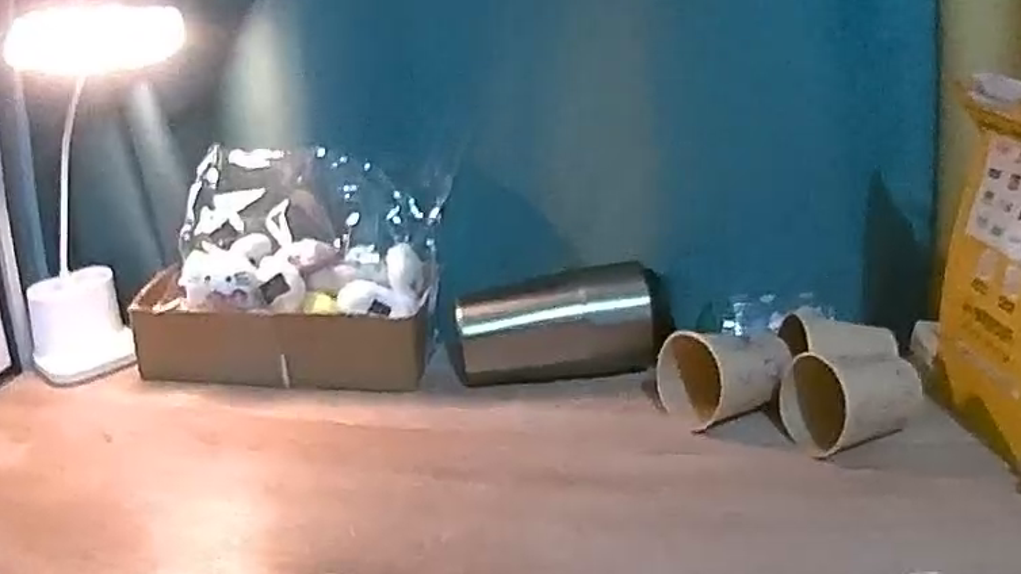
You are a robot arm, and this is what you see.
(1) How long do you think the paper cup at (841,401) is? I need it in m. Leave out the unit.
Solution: 0.100
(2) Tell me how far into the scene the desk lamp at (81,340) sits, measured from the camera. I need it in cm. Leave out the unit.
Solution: 64.2
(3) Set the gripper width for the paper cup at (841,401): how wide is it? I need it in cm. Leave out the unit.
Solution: 6.0
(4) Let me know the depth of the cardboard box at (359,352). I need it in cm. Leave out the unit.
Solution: 63.0
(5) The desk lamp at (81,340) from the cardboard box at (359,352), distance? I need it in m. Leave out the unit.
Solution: 0.287
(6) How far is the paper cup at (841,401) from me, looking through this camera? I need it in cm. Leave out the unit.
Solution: 58.4
